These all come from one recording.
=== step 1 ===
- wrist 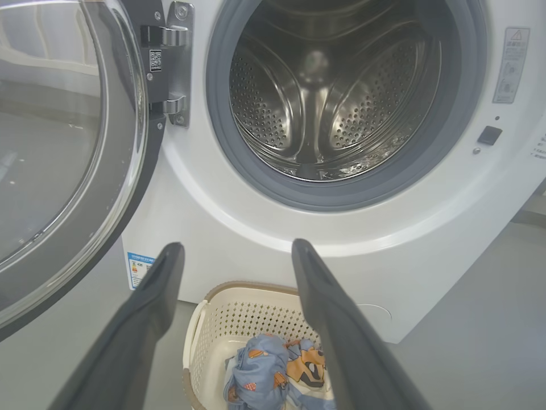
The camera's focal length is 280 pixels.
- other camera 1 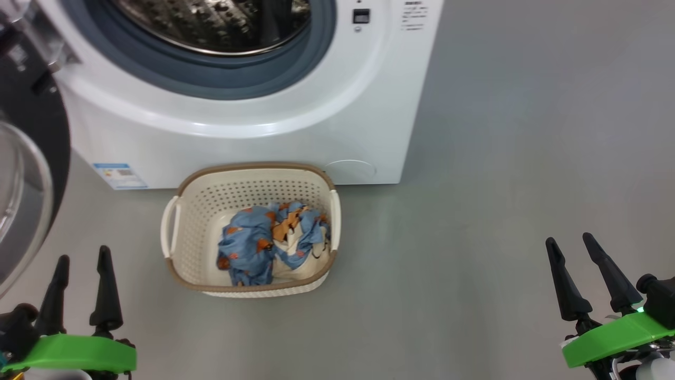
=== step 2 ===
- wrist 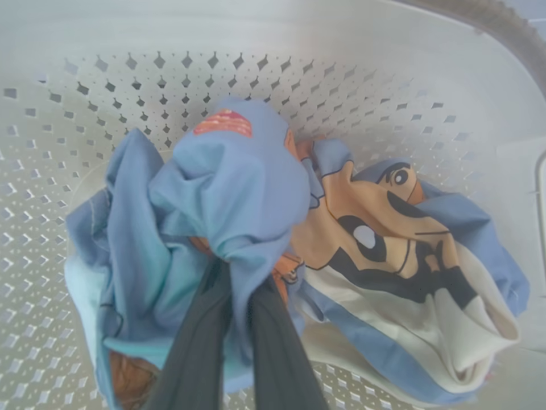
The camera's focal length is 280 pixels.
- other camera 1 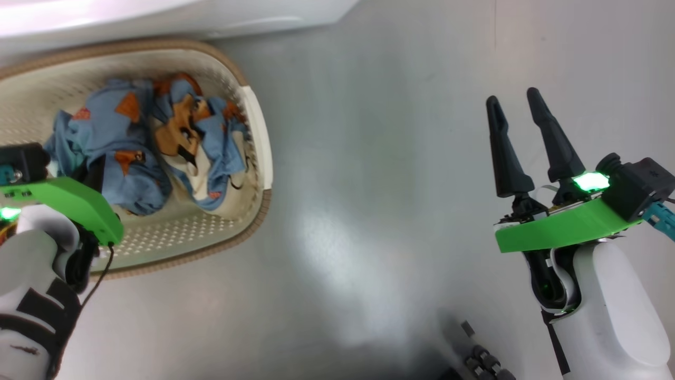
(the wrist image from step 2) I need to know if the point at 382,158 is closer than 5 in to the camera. No.
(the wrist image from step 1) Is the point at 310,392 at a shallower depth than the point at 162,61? No.
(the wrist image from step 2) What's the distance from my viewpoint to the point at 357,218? Maybe 6.9 in.
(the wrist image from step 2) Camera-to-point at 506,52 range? It's about 5.2 in away.
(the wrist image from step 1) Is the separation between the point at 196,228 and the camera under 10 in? No.
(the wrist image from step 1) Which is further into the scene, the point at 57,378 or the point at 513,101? I'd go with the point at 57,378.
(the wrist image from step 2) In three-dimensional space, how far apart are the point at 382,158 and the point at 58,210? Around 8.3 in, point to point.
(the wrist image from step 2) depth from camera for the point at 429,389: Around 5.3 in.
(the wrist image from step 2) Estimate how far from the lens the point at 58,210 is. Maybe 5.8 in.
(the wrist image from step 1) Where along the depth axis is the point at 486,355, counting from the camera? Approximately 26.0 in.
